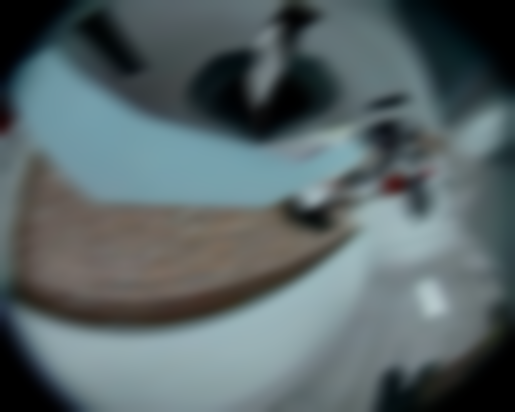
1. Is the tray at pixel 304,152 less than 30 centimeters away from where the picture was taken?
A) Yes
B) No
B
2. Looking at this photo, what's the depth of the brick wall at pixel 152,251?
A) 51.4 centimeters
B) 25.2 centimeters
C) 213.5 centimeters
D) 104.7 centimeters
A
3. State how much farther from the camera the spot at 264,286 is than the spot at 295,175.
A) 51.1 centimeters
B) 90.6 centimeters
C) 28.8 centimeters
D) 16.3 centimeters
C
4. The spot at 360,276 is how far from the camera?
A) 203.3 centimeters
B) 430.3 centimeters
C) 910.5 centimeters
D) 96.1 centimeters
A
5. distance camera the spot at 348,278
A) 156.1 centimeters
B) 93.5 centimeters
A
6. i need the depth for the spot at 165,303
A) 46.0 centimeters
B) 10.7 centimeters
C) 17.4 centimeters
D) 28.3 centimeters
A
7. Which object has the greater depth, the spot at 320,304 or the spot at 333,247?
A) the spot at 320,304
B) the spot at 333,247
B
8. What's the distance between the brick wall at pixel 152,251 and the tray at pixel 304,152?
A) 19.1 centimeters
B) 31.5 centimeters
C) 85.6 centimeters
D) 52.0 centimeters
C
